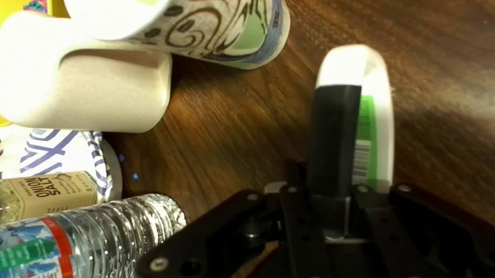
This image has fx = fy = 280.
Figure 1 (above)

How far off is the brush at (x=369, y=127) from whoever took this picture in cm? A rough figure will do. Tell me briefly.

Roughly 14 centimetres from the viewpoint.

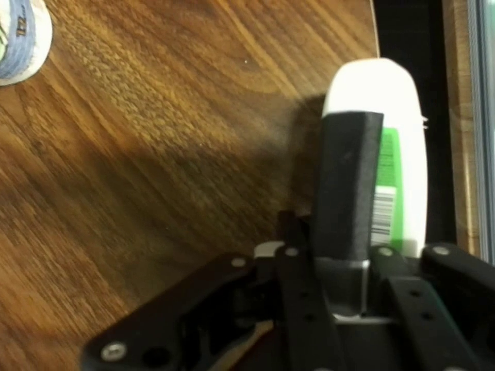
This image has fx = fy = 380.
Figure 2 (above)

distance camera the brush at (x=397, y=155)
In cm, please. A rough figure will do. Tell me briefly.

About 14 centimetres.

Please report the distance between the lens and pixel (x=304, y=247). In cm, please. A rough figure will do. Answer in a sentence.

Its depth is about 13 centimetres.

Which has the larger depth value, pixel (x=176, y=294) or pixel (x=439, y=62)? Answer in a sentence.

Pixel (x=439, y=62) is more distant.

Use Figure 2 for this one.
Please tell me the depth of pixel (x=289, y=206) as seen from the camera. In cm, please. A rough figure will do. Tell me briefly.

Roughly 20 centimetres from the viewpoint.

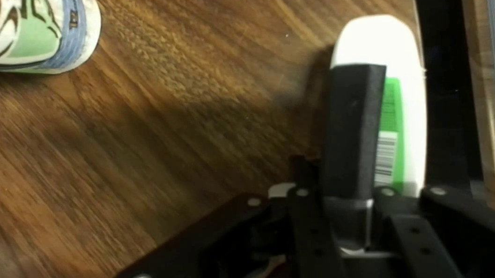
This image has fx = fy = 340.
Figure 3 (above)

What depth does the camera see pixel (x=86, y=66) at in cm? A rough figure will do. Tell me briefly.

21 centimetres or so.

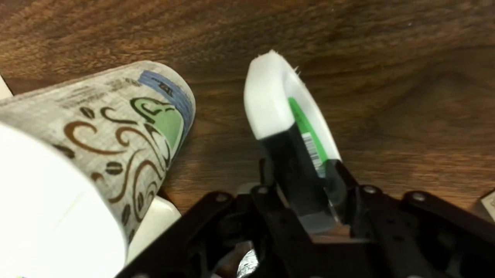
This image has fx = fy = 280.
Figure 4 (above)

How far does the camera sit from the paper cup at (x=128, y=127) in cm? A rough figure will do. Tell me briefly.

Estimated at 12 centimetres.

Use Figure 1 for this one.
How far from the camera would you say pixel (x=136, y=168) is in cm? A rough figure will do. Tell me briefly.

Close to 28 centimetres.

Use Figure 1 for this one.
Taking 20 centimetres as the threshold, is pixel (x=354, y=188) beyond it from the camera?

Nope.

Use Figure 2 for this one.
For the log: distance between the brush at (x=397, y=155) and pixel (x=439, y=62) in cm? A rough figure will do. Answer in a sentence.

The distance is about 41 centimetres.

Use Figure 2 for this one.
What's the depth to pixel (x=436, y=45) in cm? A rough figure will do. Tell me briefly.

Depth: 48 centimetres.

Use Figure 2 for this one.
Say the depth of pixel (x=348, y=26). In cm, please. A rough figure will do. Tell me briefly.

Maybe 20 centimetres.

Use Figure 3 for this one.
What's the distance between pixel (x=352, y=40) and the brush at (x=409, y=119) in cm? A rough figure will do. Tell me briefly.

Close to 4 centimetres.

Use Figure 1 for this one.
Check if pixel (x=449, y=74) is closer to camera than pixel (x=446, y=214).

Nope.

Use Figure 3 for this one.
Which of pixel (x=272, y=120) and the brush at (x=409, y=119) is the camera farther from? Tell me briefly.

Pixel (x=272, y=120).

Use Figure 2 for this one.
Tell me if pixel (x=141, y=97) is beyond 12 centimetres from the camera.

Yep.

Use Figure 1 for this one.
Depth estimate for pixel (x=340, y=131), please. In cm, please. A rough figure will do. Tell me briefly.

About 12 centimetres.

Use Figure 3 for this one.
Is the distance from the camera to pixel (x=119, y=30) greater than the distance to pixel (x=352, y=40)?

Yep.

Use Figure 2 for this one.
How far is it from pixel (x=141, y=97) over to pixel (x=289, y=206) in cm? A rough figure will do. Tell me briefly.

Around 10 centimetres, point to point.

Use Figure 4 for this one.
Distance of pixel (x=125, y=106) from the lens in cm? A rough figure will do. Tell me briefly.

13 centimetres.

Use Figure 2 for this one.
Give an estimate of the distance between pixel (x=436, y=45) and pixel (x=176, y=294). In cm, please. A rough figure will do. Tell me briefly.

Somewhere around 50 centimetres.

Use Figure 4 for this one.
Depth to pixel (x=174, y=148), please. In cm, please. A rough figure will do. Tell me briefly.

Depth: 16 centimetres.

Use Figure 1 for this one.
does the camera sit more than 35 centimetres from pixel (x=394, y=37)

Nope.

